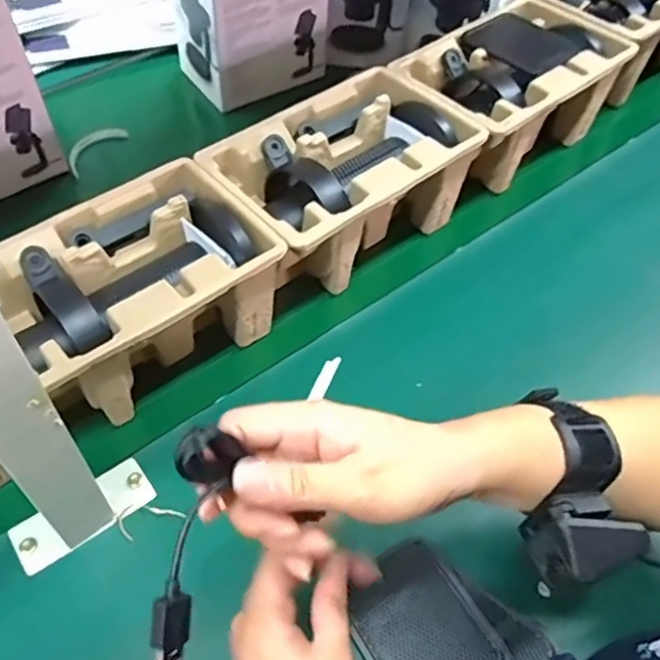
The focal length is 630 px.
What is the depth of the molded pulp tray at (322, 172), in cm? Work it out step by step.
Edge pixels: (278, 270), (488, 135)
True size ≈ 23.4 cm
Apparent size = √((488 - 278)² + (270 - 135)²) = 250 px
Distance = focal length × true size / apparent size = 630 × 23.4 / 250 = 59.0 cm
